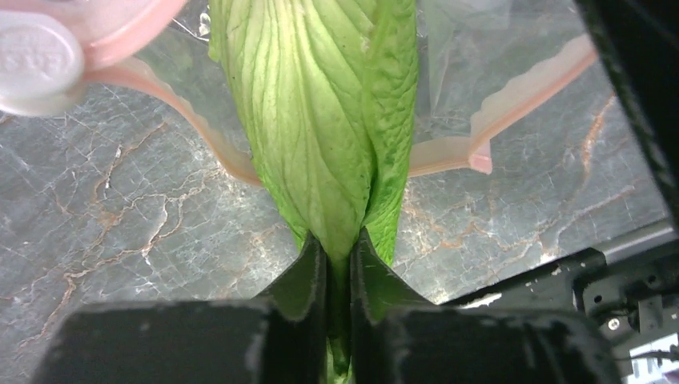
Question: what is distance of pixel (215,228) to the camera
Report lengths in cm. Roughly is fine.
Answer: 21 cm

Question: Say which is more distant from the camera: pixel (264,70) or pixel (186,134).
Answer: pixel (186,134)

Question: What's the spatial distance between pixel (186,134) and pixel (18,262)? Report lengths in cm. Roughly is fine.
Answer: 13 cm

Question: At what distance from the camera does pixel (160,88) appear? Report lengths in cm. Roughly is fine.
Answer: 18 cm

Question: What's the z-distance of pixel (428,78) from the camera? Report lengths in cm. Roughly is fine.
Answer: 20 cm

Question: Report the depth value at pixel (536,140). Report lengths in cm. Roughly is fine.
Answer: 21 cm

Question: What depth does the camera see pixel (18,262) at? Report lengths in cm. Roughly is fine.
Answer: 20 cm

